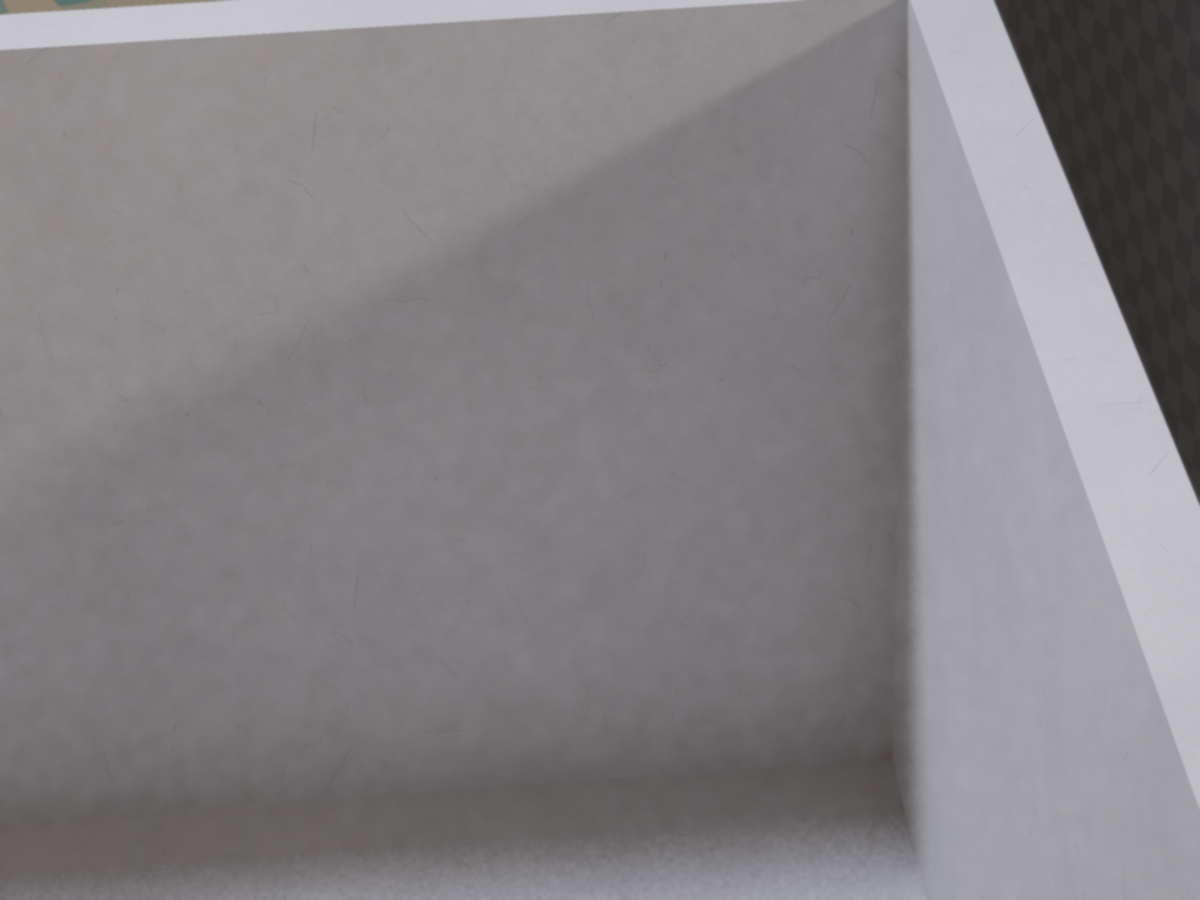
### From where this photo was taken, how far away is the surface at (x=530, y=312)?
587 mm

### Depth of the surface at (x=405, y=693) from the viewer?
632 mm

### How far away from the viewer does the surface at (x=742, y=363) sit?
596 mm

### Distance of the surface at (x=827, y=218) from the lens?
581 mm

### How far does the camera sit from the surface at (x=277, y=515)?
607 mm

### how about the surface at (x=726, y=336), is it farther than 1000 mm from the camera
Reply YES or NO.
NO

